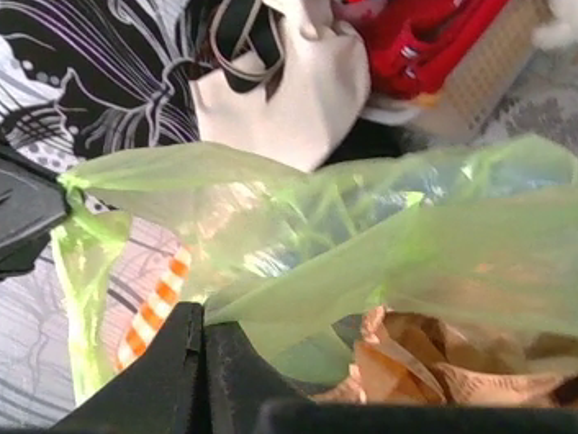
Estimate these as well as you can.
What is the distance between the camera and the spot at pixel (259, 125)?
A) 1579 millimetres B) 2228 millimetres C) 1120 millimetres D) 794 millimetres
D
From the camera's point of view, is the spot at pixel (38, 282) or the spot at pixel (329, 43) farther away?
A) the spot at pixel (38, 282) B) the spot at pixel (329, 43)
A
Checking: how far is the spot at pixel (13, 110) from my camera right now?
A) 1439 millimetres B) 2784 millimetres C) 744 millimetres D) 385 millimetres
C
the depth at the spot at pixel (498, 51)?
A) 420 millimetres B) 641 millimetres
B
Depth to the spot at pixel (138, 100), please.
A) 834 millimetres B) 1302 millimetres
A
